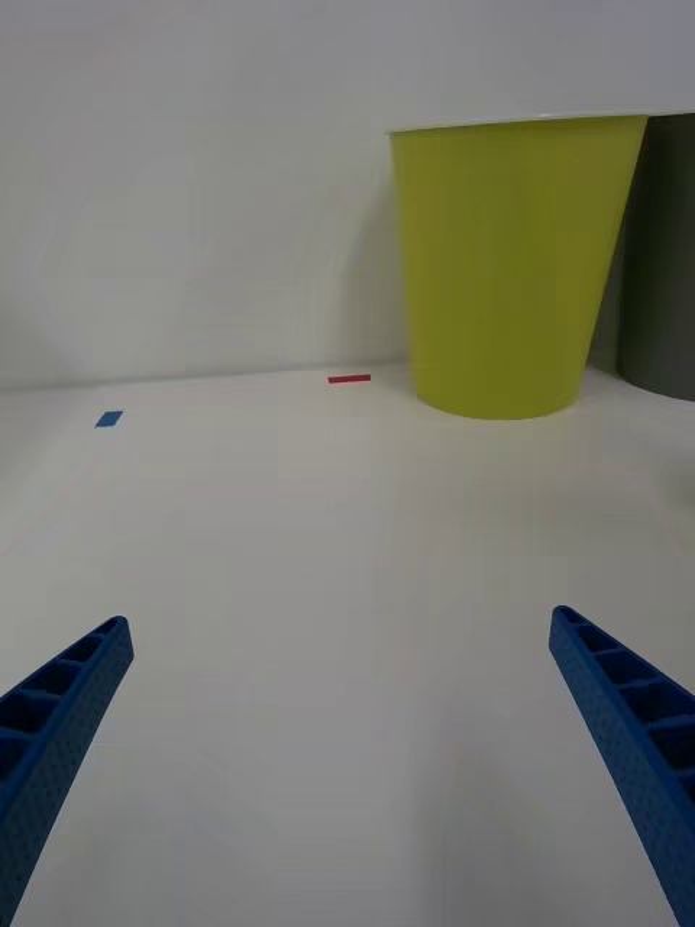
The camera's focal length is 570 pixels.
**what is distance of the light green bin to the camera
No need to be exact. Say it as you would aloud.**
four hundred thirty-seven millimetres

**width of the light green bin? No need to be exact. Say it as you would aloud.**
one hundred seventy-two millimetres

